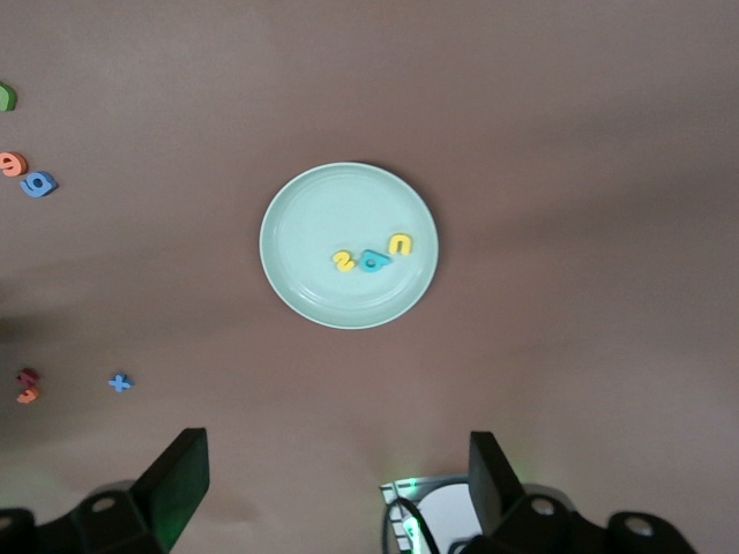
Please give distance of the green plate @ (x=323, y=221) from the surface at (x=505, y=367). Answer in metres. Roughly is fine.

~0.30 m

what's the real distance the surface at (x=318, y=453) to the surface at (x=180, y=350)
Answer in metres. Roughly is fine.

~0.25 m

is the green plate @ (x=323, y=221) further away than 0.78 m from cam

no

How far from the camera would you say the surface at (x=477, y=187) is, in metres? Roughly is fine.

~0.49 m

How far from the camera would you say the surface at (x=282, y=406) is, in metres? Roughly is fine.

~0.63 m

